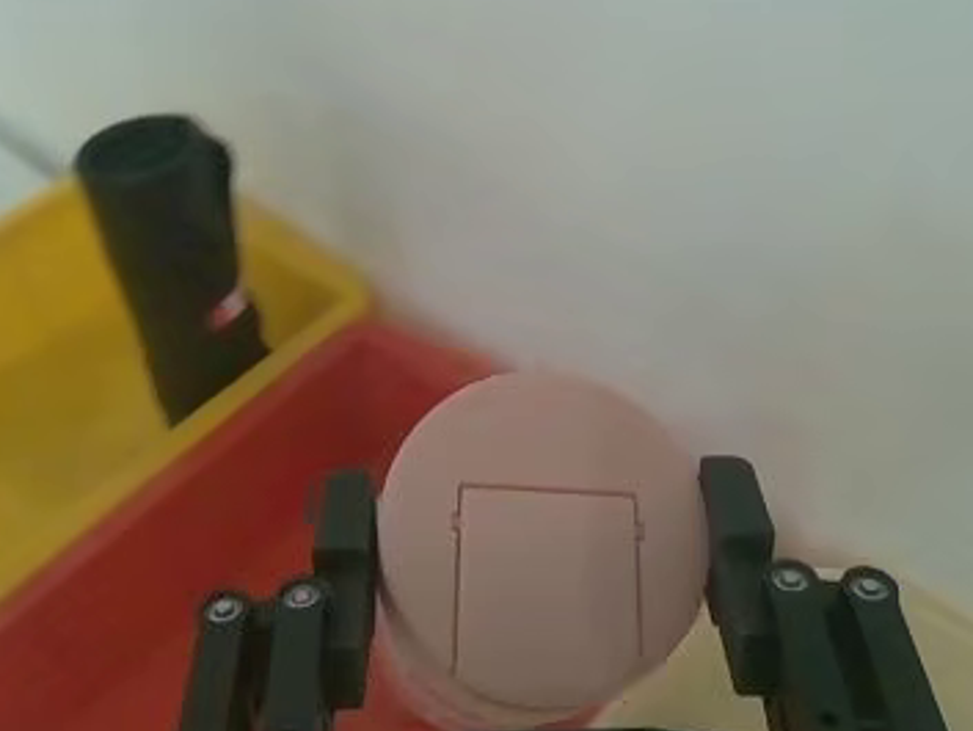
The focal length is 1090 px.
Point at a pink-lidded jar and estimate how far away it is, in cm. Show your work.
Location: (536, 569)
Edge pixels: (379, 550), (707, 550)
Size in pixels = 707 - 379 = 328 px
Real size ≈ 4.9 cm
Depth = focal length × real size / size in pixels = 1090 × 4.9 / 328 = 16.3 cm
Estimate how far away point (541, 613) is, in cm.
15.6
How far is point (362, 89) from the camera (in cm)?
40.9
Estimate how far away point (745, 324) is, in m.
0.344
